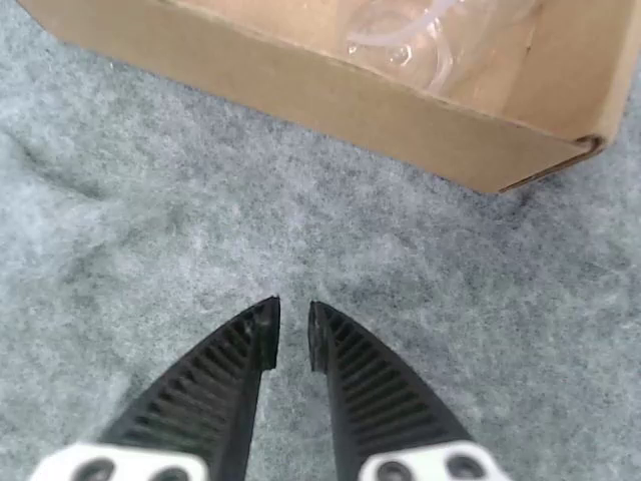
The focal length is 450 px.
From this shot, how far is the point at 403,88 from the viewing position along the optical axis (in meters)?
0.10

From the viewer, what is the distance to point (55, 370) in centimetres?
13.2

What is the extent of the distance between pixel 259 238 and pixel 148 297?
37mm

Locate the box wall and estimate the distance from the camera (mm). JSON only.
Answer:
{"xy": [301, 81], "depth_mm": 112}

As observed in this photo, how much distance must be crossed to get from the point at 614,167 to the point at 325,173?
0.10m

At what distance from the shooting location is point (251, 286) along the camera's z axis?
13.9cm

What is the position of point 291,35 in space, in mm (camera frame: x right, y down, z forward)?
(-12, -67, 148)

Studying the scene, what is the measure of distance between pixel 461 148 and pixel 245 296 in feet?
0.25

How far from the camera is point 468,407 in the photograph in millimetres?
141

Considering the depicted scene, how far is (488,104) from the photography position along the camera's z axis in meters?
0.15

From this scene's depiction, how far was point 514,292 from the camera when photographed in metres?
0.14

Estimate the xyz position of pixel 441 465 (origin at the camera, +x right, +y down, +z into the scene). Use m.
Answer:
(0.018, 0.036, 0.074)

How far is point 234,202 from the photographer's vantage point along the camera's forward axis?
0.464 ft

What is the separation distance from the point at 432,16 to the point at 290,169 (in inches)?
2.73

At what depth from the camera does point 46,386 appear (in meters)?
0.13
